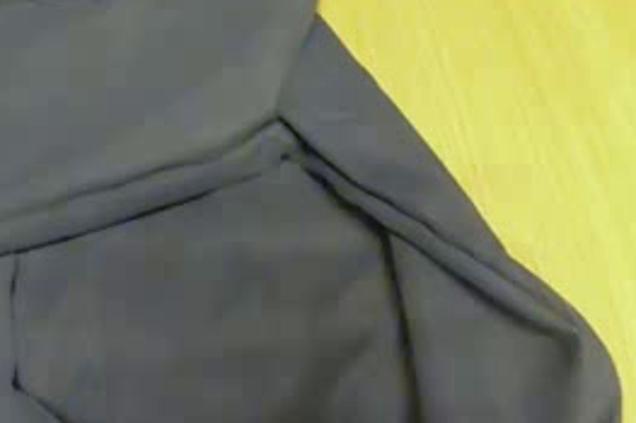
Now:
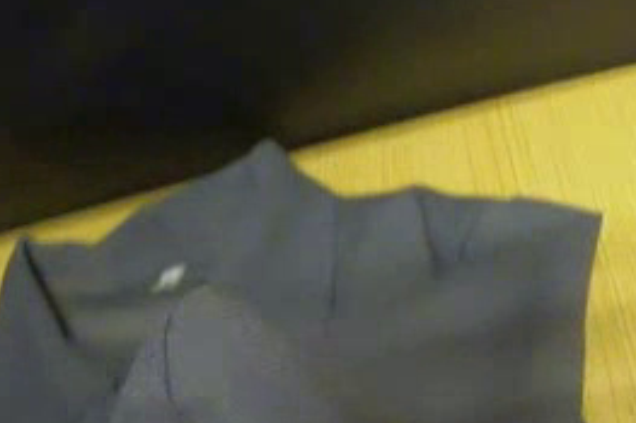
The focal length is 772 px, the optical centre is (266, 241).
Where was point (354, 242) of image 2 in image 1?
out of view
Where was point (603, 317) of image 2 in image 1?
out of view
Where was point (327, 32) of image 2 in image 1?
out of view
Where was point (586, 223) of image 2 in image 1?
out of view
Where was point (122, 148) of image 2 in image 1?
out of view
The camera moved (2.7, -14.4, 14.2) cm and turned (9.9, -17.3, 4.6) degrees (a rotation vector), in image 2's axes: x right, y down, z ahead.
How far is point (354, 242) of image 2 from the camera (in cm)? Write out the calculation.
Same point in image 1: out of view, so can't triangulate
Depth by eye ≈ 36.1 cm
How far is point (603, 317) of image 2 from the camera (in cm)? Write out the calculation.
Same point in image 1: out of view, so can't triangulate
Depth by eye ≈ 28.7 cm
